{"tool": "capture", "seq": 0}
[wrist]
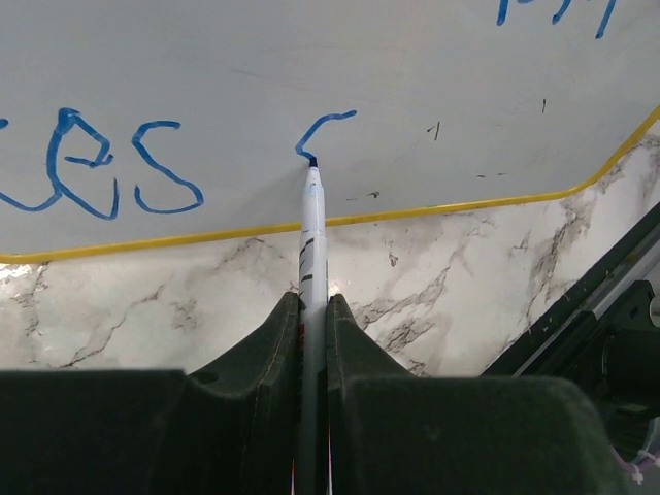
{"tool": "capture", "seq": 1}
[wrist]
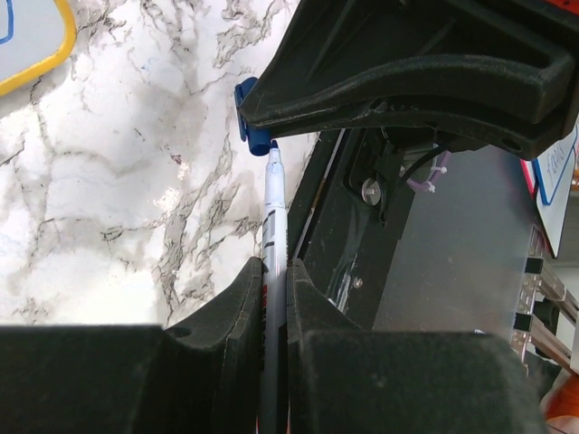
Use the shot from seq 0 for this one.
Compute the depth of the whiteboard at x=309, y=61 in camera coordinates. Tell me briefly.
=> Maybe 0.118m.
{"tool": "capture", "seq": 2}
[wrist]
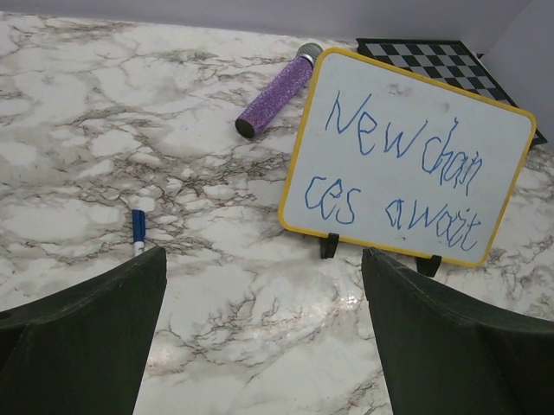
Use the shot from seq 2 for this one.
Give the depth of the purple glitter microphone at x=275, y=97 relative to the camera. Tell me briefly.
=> Looks like 0.503m.
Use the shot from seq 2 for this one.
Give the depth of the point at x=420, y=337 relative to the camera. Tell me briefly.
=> Roughly 0.091m from the viewpoint.
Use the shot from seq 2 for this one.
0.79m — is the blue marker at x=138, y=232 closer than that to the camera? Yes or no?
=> yes
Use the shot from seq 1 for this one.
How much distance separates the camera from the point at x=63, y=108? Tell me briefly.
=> 0.212m from the camera.
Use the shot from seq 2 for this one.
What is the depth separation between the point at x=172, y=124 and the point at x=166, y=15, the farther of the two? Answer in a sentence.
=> The point at x=166, y=15 sits 0.095m further back.
